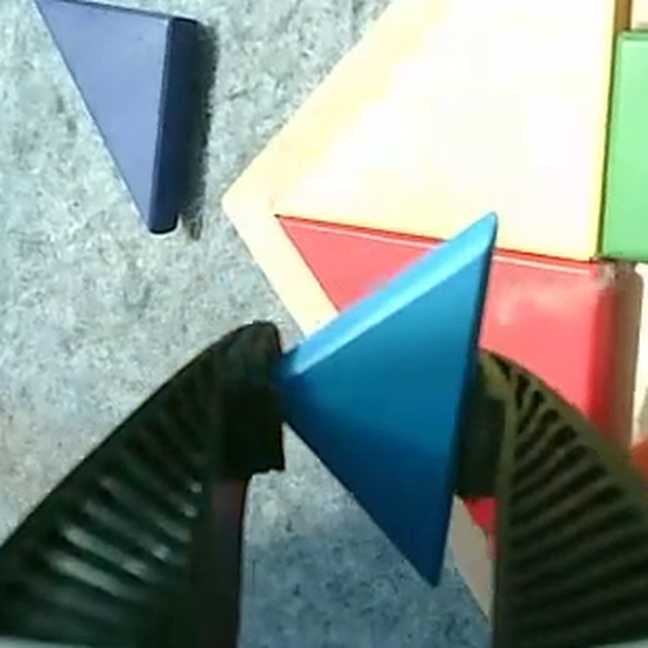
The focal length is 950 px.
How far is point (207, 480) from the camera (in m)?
0.096
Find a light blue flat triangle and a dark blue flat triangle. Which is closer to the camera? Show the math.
Light blue flat triangle: at (398, 358), depth ~ 11.1 cm
Dark blue flat triangle: at (125, 95), depth ~ 20.8 cm
Depths: 11.1 < 20.8
Closer to the camera: light blue flat triangle
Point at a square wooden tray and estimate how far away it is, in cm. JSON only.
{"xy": [472, 87], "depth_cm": 16.2}
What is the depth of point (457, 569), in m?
0.183
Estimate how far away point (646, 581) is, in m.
0.083
